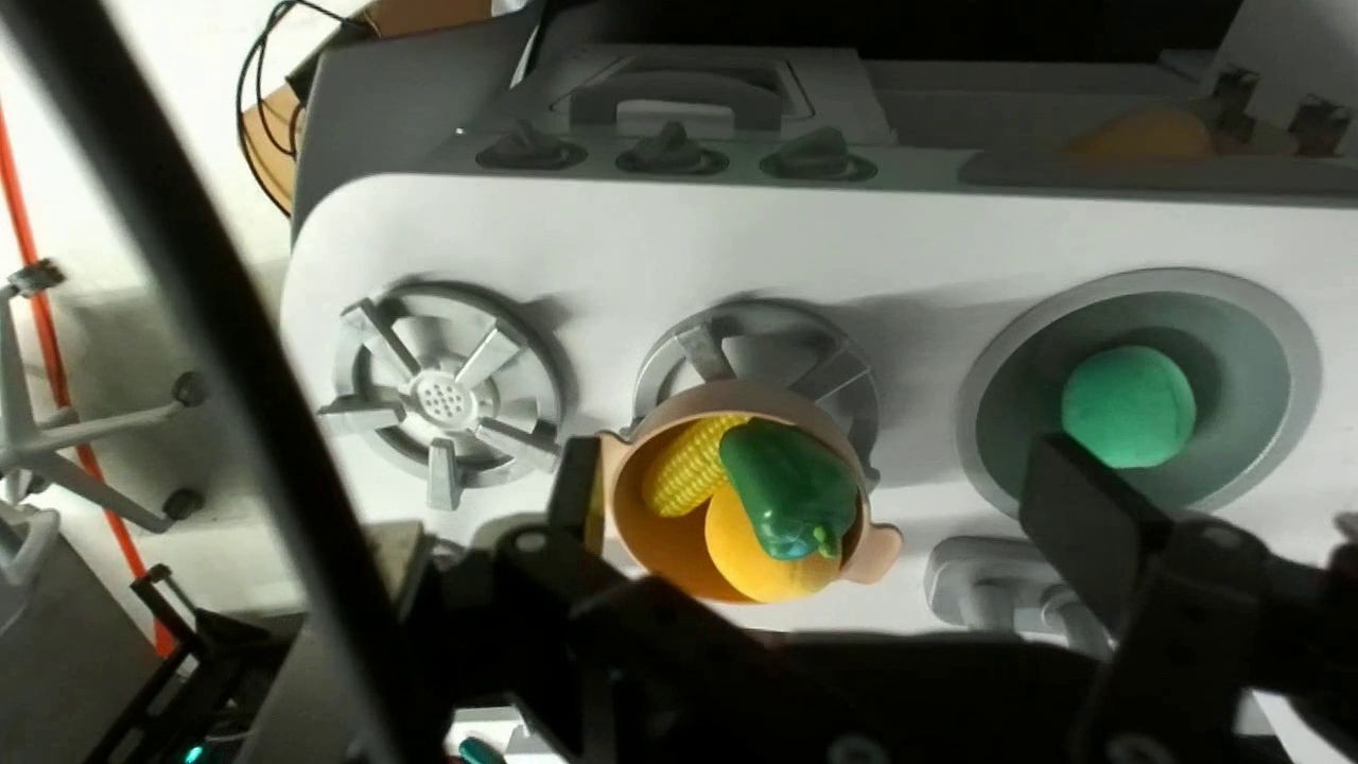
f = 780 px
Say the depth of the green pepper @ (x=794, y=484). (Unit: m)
About 0.310 m from the camera.
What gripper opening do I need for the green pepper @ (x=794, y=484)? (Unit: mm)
Around 44 mm across.
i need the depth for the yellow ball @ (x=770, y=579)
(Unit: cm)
It's about 35.4 cm away.
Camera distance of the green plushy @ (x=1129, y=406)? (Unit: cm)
38.5 cm, roughly.
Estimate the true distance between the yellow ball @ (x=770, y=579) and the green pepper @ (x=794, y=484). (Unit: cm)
6.6 cm
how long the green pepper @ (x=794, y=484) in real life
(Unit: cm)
It's about 6.2 cm long.
